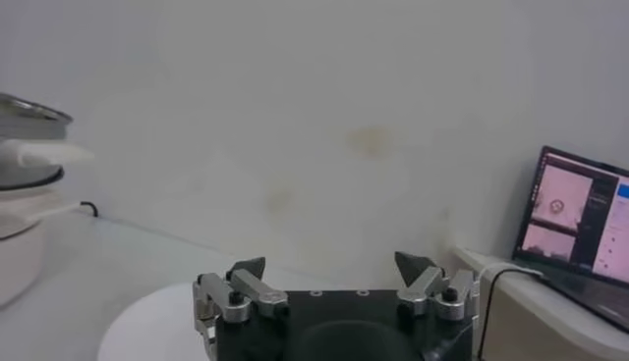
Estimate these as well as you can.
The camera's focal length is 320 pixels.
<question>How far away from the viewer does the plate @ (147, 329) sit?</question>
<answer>0.380 m</answer>
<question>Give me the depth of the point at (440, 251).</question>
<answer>0.718 m</answer>
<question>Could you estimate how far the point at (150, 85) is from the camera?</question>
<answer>0.665 m</answer>
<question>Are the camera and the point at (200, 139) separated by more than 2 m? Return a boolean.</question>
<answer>False</answer>
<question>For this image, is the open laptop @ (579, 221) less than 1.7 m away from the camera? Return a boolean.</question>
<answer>True</answer>
